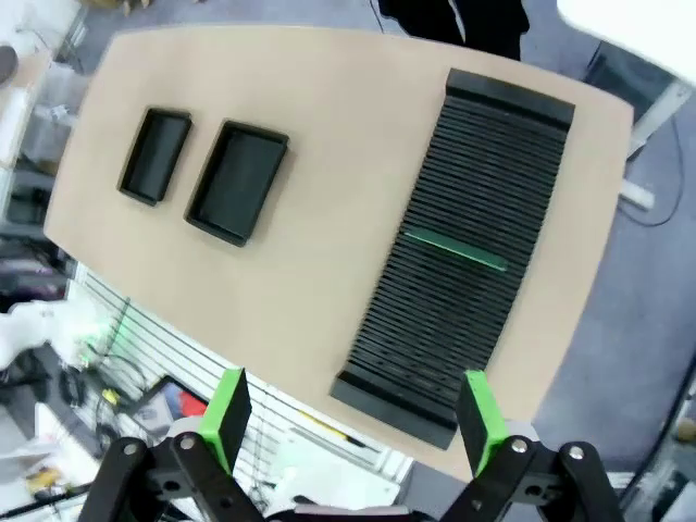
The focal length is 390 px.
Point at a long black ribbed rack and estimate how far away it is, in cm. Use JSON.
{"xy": [443, 298], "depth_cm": 49.1}
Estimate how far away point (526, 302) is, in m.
0.476
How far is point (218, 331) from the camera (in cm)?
62.9
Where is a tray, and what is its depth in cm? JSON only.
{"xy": [247, 152], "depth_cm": 62.2}
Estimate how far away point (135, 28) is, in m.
2.028
